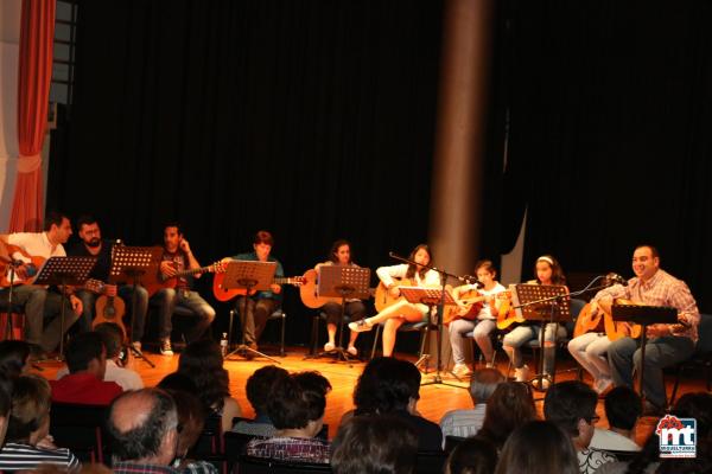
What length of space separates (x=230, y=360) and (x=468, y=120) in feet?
10.9

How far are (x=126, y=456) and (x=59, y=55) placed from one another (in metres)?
9.18

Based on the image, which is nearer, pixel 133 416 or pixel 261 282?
pixel 133 416

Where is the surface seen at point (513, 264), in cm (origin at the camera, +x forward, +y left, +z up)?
(1166, -173, -31)

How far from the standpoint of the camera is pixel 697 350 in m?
7.93

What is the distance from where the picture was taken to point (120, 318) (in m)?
9.41

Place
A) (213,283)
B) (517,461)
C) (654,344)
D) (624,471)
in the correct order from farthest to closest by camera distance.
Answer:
(213,283)
(654,344)
(624,471)
(517,461)

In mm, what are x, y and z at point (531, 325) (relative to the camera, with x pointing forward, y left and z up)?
(9203, -1519, -767)

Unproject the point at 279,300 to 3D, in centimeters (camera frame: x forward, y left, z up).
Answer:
(1062, 77, -64)

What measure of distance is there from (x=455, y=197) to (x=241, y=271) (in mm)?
2355

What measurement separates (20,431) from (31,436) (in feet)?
0.23

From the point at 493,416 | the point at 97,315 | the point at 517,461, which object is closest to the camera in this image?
the point at 517,461

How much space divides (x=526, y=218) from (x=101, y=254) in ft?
15.0

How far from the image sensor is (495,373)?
4.66 metres

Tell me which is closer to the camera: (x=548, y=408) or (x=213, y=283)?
(x=548, y=408)

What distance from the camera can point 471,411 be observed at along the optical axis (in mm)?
4473

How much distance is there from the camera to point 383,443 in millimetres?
2689

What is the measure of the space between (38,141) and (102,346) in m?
6.08

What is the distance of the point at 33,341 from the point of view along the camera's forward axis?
8.81 m

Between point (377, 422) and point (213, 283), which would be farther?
point (213, 283)

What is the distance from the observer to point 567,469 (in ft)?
8.68

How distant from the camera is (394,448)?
2691mm

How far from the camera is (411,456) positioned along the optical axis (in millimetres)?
2742
